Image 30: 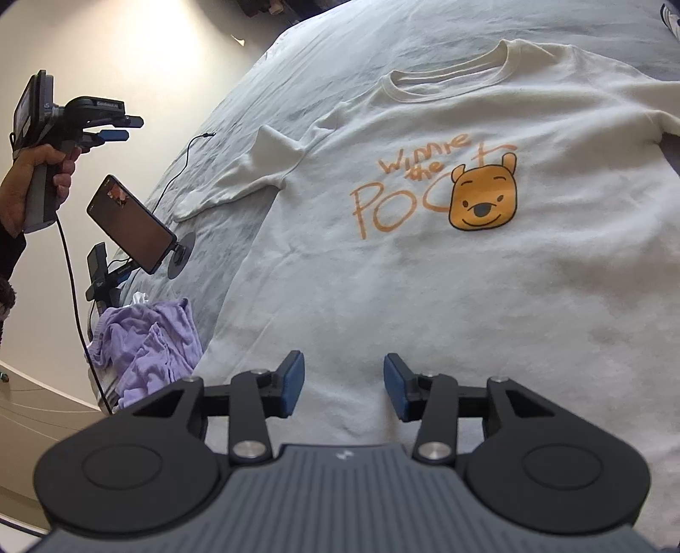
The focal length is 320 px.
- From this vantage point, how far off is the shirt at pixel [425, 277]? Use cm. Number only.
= 17.8
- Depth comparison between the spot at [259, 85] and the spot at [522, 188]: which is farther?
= spot at [259, 85]
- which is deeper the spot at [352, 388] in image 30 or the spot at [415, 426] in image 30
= spot at [352, 388] in image 30
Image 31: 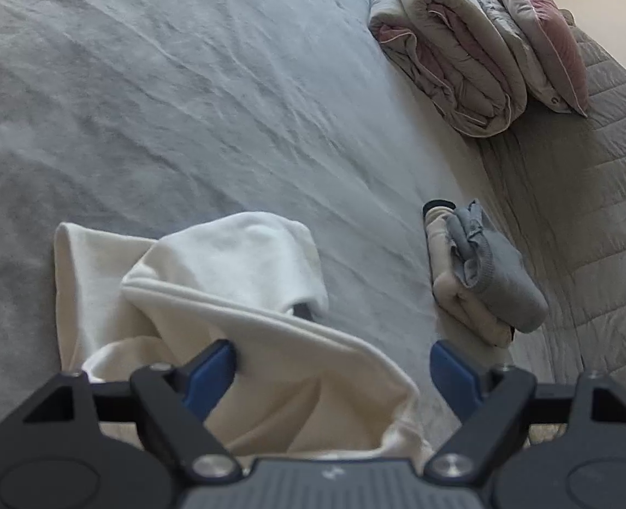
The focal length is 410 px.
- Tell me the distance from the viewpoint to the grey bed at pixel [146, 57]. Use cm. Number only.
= 29.7
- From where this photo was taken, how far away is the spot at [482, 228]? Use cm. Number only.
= 49.0
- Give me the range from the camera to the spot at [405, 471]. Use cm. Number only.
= 5.8
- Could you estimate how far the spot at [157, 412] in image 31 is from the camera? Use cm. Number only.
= 7.6
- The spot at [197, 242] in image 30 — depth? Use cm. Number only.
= 43.9
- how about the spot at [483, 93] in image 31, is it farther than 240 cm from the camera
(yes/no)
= No.
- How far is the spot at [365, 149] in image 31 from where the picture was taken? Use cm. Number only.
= 54.4
